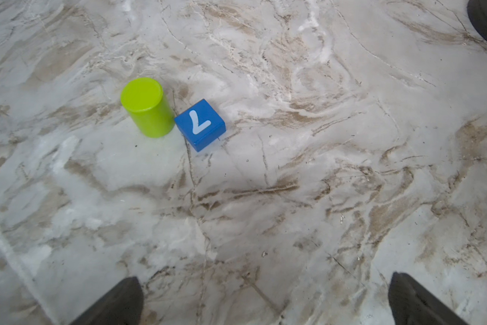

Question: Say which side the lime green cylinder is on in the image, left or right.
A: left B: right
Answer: A

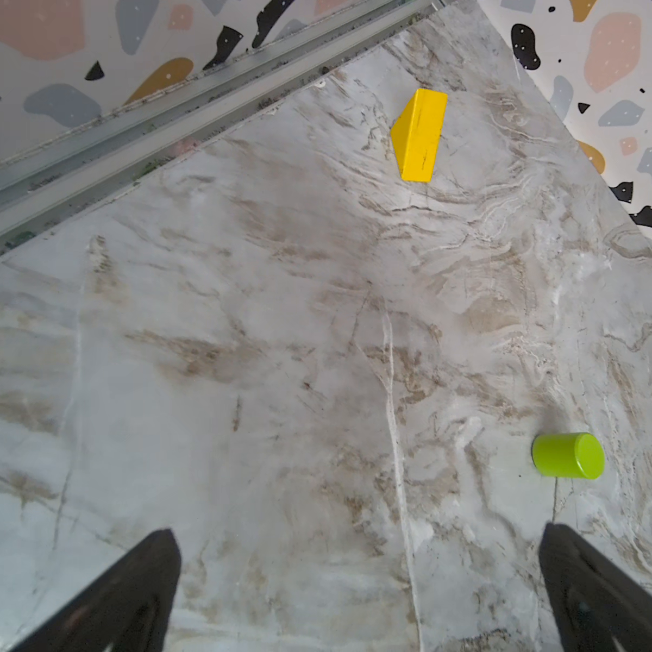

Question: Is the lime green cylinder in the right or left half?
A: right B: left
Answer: A

